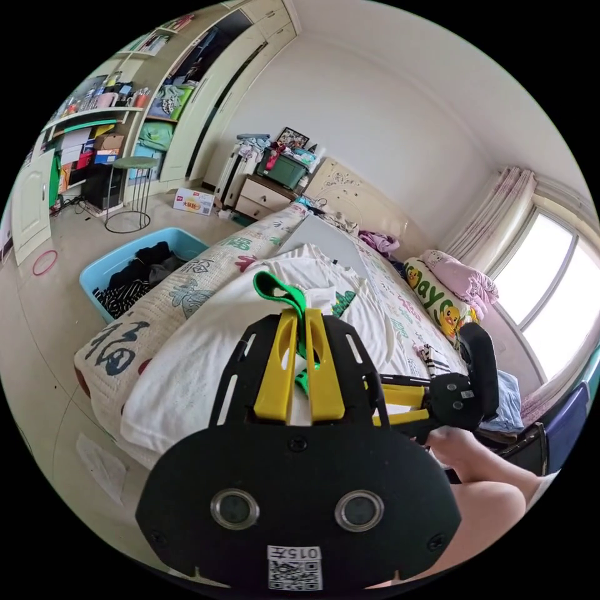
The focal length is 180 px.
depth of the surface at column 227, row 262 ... 35.9 centimeters
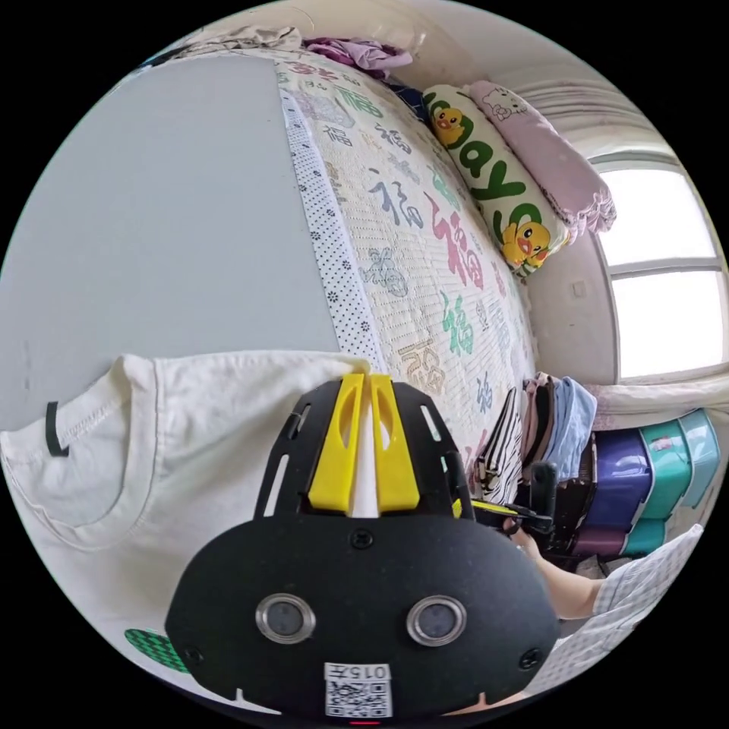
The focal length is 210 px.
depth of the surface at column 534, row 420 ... 53.7 centimeters
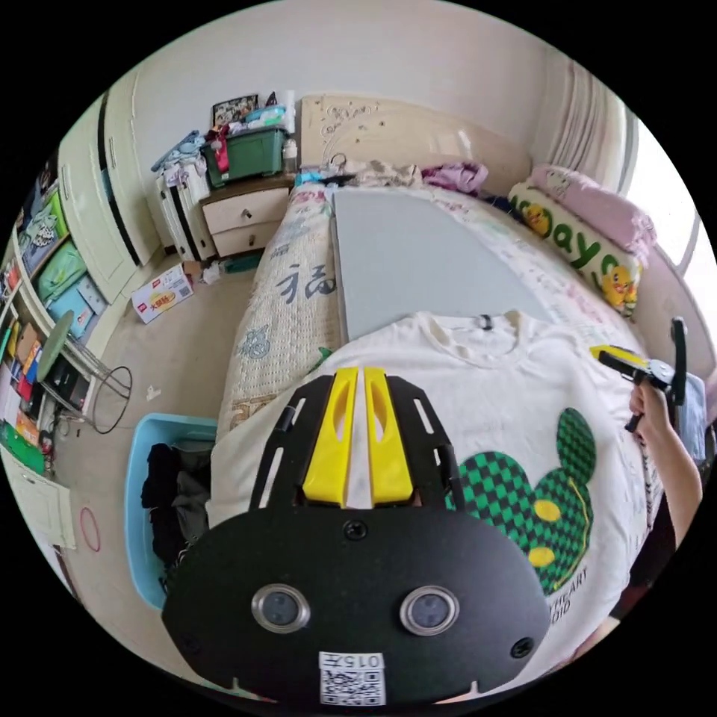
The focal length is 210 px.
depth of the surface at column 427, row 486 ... 6.1 centimeters
